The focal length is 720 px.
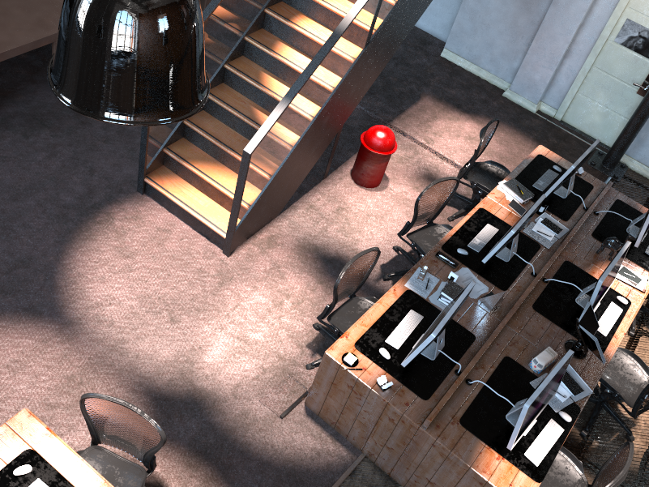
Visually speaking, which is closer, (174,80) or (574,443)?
(174,80)

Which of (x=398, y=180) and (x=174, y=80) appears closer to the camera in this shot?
(x=174, y=80)

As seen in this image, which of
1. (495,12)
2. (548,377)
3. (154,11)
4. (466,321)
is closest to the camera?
(154,11)

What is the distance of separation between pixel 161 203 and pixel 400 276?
2.47 metres

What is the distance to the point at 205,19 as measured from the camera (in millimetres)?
6305

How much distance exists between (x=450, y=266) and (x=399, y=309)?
0.79 meters

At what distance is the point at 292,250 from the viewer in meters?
7.06

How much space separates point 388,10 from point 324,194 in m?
2.05

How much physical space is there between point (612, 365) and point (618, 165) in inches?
158

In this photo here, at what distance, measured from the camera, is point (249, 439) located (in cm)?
558

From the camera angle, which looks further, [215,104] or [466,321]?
[215,104]

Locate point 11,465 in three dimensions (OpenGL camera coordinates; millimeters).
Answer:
(-1854, -1315, -4273)

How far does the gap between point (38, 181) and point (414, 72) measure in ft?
17.7

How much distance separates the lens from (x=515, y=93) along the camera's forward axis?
395 inches

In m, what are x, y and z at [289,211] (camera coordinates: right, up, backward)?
(-0.36, 0.33, -7.44)

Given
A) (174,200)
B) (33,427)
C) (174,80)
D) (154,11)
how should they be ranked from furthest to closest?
(174,200) > (33,427) > (174,80) > (154,11)

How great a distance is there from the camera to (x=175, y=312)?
6227 mm

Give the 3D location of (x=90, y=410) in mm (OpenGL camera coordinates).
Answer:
(-1454, -1036, -4473)

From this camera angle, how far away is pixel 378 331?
565cm

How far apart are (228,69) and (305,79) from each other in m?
1.33

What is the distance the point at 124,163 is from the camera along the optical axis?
7.36 metres

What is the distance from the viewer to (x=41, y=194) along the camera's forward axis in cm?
680

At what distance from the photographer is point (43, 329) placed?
19.0ft
